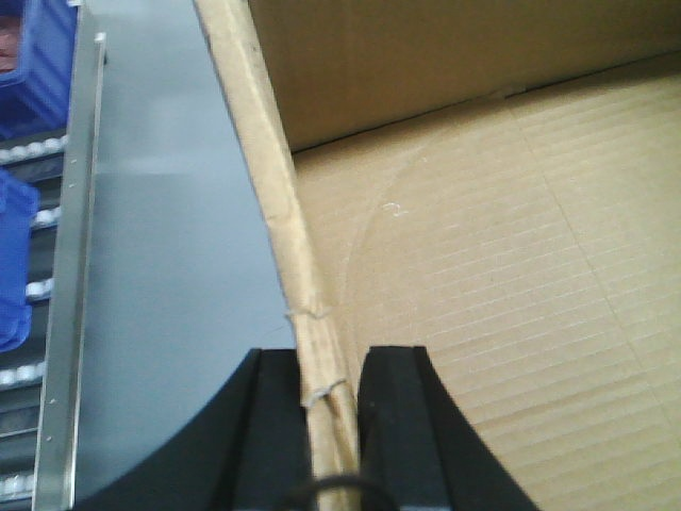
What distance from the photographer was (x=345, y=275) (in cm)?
30.6

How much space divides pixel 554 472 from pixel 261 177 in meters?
0.23

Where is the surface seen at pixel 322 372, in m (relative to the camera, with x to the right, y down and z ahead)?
(-0.001, 0.025, 0.093)

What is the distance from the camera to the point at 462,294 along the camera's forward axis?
289mm

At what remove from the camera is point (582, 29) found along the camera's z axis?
1.000ft

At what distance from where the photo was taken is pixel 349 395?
0.10 m

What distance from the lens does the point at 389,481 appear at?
2.83 inches

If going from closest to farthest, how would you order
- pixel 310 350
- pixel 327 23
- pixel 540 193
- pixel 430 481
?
pixel 430 481 → pixel 310 350 → pixel 327 23 → pixel 540 193

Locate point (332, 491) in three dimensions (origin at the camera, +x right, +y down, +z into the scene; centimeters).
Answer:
(0.1, 3.8, 7.8)

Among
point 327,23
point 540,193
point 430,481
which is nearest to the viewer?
point 430,481

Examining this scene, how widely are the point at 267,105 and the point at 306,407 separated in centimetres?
6.4

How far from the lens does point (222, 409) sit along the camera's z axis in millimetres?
86

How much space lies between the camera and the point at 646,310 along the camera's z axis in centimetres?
28.2

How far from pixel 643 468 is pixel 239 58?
0.879 ft

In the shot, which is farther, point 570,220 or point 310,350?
point 570,220

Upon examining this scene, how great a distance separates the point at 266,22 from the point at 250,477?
20.9 centimetres

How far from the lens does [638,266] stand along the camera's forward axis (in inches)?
11.43

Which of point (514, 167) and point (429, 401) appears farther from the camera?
point (514, 167)

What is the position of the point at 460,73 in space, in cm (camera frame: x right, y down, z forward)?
(7.5, -9.0, 29.9)

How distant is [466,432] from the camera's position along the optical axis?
0.08m

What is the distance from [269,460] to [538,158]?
0.28 meters

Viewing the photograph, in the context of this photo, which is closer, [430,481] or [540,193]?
[430,481]

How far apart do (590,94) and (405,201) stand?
134mm
